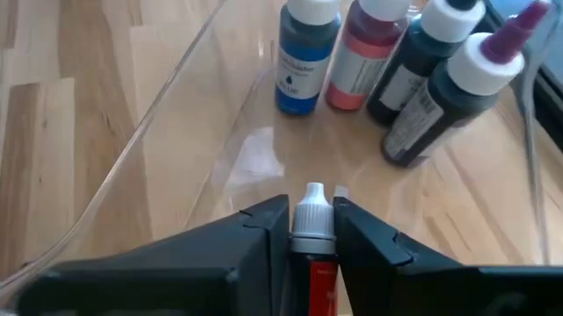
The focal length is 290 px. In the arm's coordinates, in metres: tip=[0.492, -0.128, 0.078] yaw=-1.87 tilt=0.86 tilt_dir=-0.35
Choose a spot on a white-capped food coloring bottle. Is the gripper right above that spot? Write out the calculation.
White-capped food coloring bottle: at (312, 220)
Where the gripper would land: (314, 207)
Gap right in the picture ≈ -0.003 m
Gap up in the picture ≈ -0.009 m
Picture right, in the arm's axes = (cos(yaw), sin(yaw)) = (cos(-1.87), sin(-1.87)) = (-0.295, -0.956)
Picture up, in the arm's axes = (-sin(yaw), cos(yaw)) = (0.956, -0.295)
Move = gap right * picture right + gap up * picture up = -0.003 * (-0.295, -0.956) + (-0.009) * (0.956, -0.295) = (-0.008, 0.006) m
Target = tip + move = (0.492, -0.128) + (-0.008, 0.006) = (0.484, -0.122) m
Distance to move = sqrt((-0.008)^2 + 0.006^2) = 0.010 m
Lined up (within 0.02 m)? 0.010 < 0.02, so yes
